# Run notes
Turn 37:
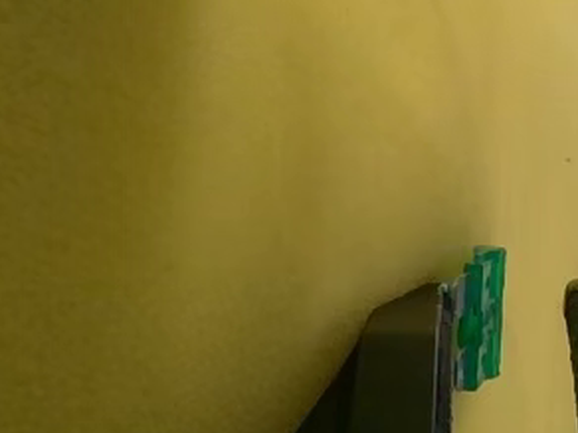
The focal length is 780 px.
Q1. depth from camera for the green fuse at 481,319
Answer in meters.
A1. 0.103 m

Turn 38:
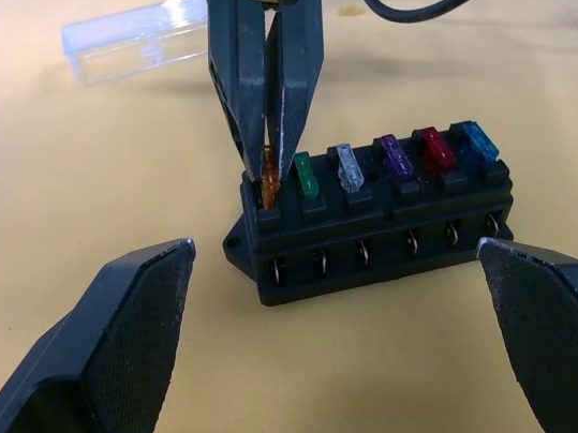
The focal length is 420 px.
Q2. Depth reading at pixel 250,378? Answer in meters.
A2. 0.135 m

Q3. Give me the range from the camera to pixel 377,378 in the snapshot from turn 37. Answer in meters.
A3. 0.075 m

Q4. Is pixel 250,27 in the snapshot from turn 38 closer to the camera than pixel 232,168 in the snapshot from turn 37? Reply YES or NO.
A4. NO

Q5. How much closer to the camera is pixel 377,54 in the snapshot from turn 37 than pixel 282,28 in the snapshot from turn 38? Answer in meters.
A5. 0.046 m

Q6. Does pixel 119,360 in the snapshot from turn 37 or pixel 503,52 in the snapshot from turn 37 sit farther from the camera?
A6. Pixel 503,52 in the snapshot from turn 37

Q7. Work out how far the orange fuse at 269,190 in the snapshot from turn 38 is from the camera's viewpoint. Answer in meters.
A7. 0.140 m

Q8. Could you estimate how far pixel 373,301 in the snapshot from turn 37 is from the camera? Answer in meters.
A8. 0.088 m

